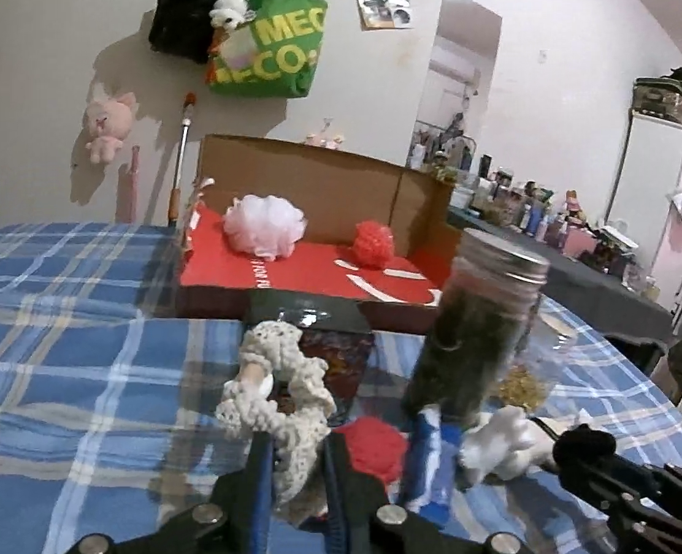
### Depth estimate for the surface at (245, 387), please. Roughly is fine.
About 128 millimeters.

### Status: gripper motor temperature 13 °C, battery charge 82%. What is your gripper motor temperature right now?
13 °C

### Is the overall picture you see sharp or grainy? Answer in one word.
Grainy

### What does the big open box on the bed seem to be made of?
It seems to be made of cardboard.

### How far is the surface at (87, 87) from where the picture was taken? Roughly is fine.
About 985 millimeters.

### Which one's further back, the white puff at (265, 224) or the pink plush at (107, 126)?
The pink plush.

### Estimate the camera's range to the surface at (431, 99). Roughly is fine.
About 3989 millimeters.

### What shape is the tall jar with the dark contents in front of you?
Roughly cylindrical

